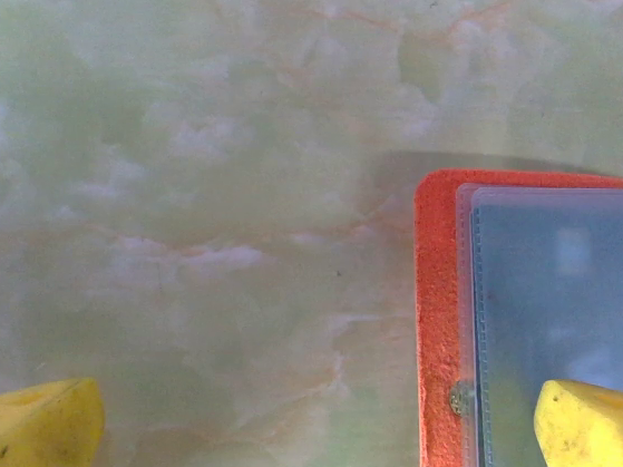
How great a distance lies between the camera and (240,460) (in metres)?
0.10

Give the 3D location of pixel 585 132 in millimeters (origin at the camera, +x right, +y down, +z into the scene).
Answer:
(79, -29, 126)

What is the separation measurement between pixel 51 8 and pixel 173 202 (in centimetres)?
5.8

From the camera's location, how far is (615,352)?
0.10 meters

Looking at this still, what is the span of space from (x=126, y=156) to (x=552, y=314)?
0.362 ft

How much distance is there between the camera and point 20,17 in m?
0.11

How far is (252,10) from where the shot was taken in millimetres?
117

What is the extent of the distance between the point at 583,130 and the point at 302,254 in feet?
0.29

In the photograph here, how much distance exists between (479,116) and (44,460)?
127 millimetres

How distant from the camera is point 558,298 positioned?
0.342 feet

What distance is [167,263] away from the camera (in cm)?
10.6

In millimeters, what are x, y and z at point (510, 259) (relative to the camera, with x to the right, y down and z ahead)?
(48, 6, 105)

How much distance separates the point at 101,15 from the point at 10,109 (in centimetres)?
3.3

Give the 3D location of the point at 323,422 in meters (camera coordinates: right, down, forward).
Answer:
(0.003, 0.047, 0.107)

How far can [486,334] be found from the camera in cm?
10.6

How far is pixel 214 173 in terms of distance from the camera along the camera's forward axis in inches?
4.34

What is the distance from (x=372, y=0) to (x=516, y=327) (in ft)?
0.31

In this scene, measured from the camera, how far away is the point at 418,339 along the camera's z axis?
0.11m
